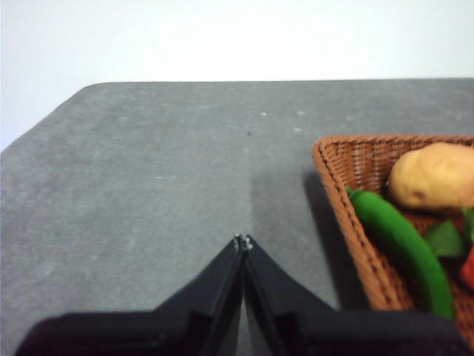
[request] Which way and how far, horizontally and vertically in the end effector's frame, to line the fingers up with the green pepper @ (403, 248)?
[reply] 12.1cm to the right, then 6.7cm down
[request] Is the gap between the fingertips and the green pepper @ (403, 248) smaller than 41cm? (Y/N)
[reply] Y
